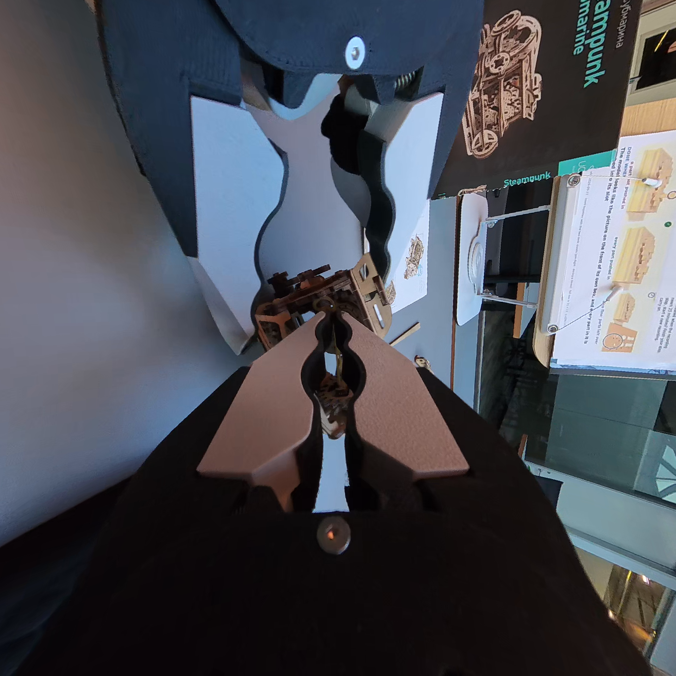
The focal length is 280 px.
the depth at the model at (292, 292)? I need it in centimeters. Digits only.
14.3
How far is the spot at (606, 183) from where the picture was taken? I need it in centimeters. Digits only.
35.3
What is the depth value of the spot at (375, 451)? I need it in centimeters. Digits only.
6.9
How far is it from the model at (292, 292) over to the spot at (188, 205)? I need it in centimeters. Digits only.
7.0
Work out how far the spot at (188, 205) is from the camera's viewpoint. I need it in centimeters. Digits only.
7.7
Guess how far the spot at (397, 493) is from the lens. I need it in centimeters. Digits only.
6.0
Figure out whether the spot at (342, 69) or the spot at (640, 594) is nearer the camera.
spot at (342, 69)
